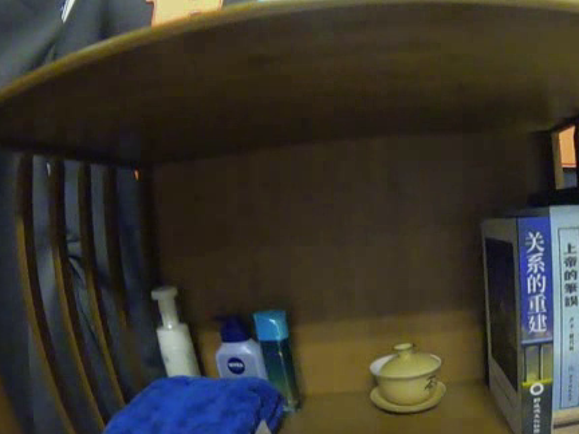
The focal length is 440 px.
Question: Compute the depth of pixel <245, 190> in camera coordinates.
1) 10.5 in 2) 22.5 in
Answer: 2

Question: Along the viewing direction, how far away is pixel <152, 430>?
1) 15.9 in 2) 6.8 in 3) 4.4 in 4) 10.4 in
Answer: 1

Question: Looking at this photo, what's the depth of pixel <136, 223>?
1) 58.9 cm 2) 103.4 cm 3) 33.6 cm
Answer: 1

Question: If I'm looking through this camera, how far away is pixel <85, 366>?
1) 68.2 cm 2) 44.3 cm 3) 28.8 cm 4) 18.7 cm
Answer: 2

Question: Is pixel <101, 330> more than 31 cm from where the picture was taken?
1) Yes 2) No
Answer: 1

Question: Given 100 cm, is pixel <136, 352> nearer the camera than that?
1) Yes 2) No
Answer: 1

